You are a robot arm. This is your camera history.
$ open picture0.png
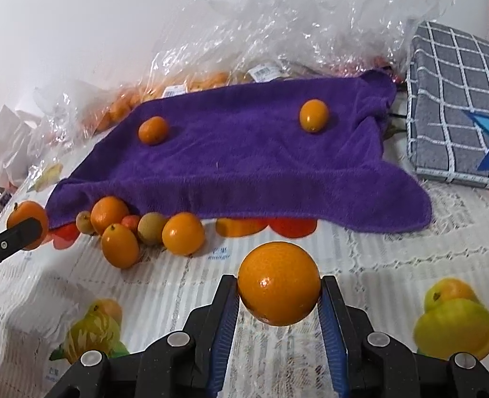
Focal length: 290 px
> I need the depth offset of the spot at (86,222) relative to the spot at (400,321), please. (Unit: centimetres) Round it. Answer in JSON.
{"result_cm": 12}
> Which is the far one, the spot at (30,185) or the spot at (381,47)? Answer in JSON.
{"result": "spot at (30,185)"}
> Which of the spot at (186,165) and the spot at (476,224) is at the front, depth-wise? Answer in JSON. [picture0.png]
{"result": "spot at (476,224)"}
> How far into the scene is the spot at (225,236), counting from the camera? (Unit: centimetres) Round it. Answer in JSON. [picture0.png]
{"result_cm": 23}
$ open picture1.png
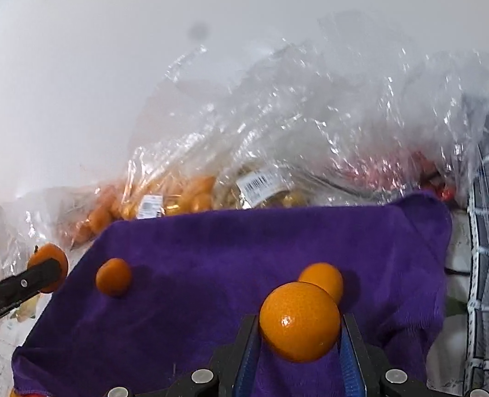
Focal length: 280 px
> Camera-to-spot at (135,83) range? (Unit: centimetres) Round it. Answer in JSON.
{"result_cm": 41}
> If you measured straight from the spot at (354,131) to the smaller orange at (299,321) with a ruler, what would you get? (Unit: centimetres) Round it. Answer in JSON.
{"result_cm": 22}
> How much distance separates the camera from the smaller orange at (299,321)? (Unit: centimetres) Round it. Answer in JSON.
{"result_cm": 10}
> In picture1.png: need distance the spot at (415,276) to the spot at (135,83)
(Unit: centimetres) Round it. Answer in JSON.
{"result_cm": 45}
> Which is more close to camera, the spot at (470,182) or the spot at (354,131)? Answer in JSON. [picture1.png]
{"result": "spot at (470,182)"}
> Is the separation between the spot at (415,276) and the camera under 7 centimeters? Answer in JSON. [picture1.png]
{"result": false}
